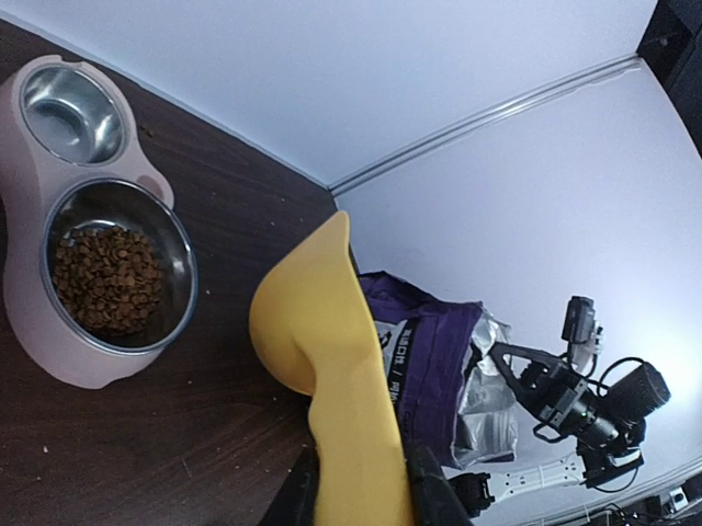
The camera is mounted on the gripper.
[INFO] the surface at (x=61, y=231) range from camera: 8.3 in
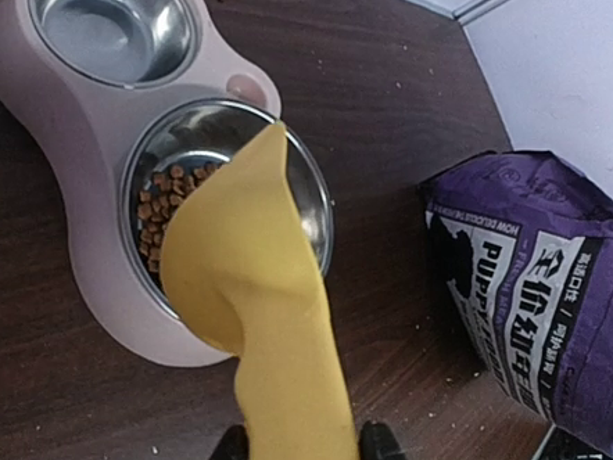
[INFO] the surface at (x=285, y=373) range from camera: 3.7 in
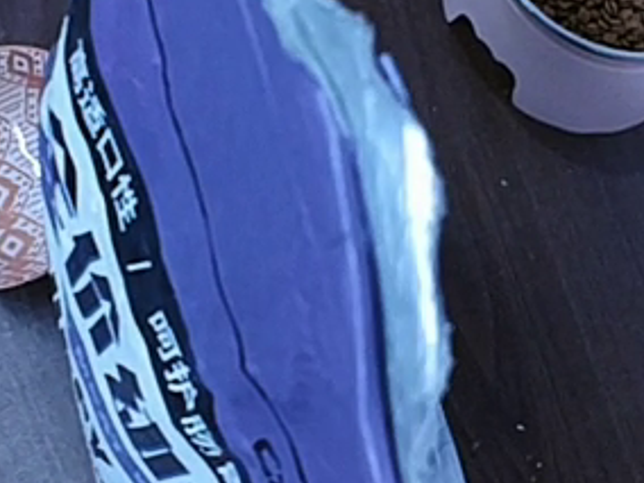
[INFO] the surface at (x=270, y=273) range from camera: 3.6 in
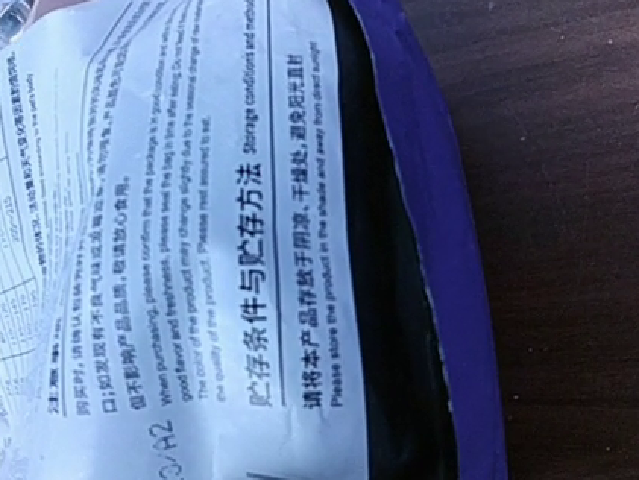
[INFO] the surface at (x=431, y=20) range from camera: 8.4 in
